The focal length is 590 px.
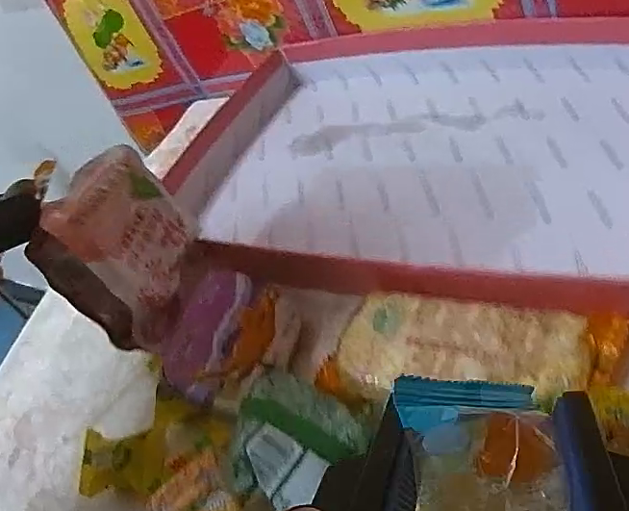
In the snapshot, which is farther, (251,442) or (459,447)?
(251,442)

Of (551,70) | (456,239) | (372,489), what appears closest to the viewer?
(372,489)

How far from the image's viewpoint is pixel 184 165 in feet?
1.16

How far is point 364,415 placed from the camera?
0.20m

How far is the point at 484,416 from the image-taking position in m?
0.11

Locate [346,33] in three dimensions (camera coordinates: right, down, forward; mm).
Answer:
(15, -144, 367)

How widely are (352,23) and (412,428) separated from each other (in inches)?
12.19

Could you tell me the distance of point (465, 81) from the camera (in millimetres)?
329

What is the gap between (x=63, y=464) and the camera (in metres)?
0.28

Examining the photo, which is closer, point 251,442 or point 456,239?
point 251,442

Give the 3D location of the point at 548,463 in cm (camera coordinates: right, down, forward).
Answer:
(4.1, 3.8, 9.7)

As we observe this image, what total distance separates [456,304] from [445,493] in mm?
111

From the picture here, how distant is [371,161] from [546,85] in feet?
0.34

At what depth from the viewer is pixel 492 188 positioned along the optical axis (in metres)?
0.26

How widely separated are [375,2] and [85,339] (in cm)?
26.3

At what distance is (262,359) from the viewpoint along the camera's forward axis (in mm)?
233

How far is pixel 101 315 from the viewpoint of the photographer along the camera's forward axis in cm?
24.0

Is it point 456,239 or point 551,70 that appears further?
point 551,70

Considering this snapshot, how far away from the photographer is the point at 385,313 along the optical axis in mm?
217

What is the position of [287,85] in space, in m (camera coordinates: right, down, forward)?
(-0.023, -0.119, 0.411)

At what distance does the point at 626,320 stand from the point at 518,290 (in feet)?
0.13

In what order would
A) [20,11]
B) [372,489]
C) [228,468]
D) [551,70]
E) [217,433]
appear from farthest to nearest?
[20,11]
[551,70]
[217,433]
[228,468]
[372,489]
